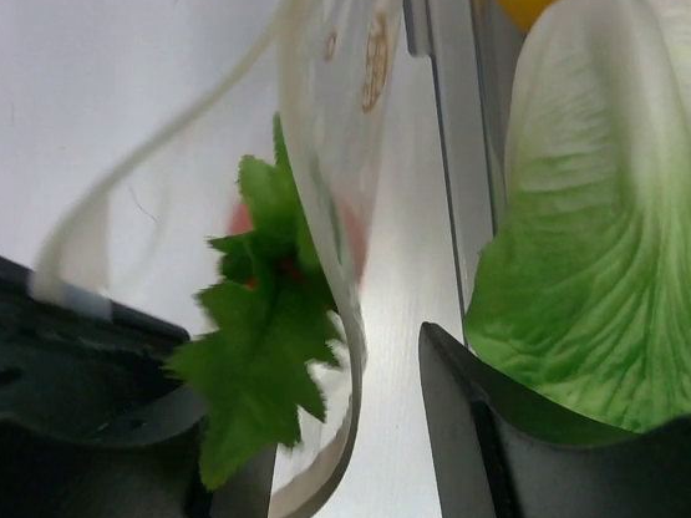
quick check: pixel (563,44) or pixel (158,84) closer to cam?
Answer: Pixel (563,44) is closer to the camera.
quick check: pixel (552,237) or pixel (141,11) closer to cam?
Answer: Pixel (552,237) is closer to the camera.
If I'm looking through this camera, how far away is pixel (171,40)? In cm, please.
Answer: Roughly 29.4 cm.
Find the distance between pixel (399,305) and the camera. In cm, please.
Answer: Maybe 27.9 cm.
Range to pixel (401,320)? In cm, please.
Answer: 28.1 cm, roughly.
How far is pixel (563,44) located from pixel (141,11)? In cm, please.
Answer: My estimate is 25.1 cm.
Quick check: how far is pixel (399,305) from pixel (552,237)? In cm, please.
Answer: My estimate is 13.1 cm.
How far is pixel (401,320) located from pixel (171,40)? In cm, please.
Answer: Estimated: 21.5 cm.
